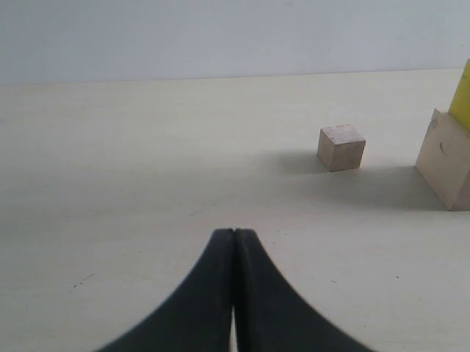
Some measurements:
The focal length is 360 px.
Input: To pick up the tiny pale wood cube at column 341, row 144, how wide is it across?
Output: 5.4 centimeters, roughly.
